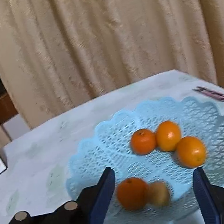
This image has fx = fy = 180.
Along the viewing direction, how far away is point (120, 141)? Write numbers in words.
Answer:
Twenty-eight centimetres.
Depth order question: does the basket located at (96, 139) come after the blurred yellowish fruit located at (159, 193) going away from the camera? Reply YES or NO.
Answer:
YES.
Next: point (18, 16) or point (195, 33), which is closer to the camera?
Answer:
Point (18, 16).
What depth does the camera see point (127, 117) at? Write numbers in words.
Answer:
Twenty-nine centimetres.
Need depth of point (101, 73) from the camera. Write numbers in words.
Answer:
Seventy-eight centimetres.
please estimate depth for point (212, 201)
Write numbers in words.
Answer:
Seven centimetres.
